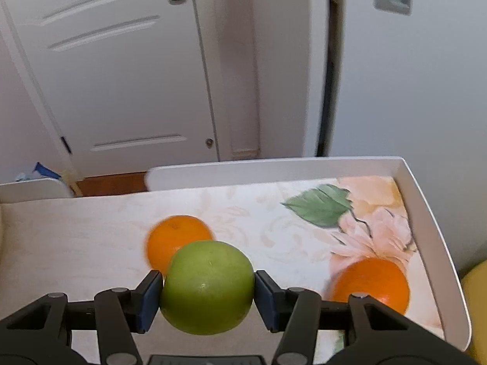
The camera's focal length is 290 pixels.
[INFO] the green apple width estimate: 4.0cm.
[INFO] estimated depth of the tangerine @ (174, 232): 22.6cm.
